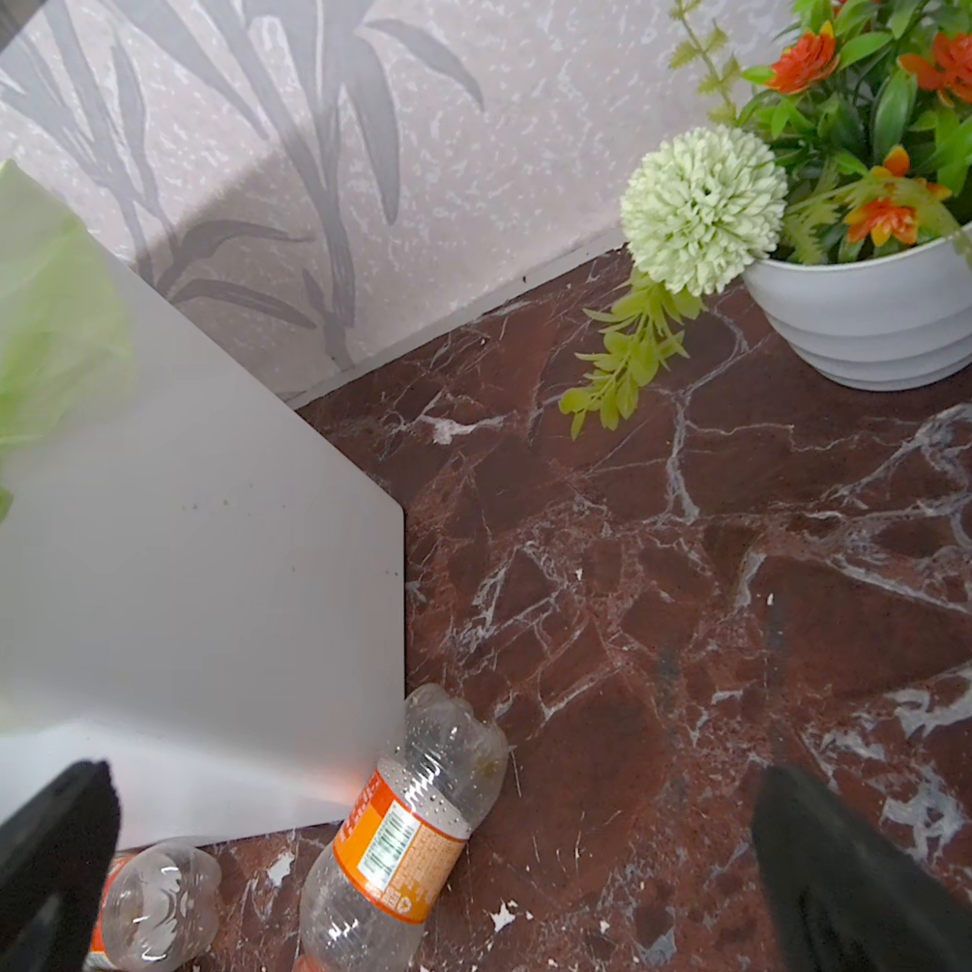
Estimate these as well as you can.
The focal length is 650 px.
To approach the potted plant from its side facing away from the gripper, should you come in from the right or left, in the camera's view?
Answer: right
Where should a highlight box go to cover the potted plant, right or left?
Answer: right
